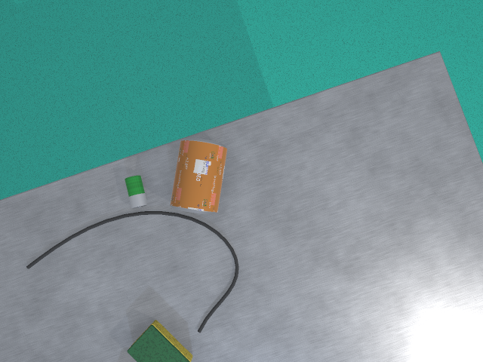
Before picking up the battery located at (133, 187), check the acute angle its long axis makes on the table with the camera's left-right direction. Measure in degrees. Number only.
76
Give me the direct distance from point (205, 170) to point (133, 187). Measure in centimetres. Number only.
13.0
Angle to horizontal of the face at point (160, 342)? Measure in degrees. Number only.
0
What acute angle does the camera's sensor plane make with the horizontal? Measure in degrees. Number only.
4
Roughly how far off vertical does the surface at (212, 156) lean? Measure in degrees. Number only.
58
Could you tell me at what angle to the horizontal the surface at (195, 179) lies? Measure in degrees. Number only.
2
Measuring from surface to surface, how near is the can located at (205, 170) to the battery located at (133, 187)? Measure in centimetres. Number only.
4.6
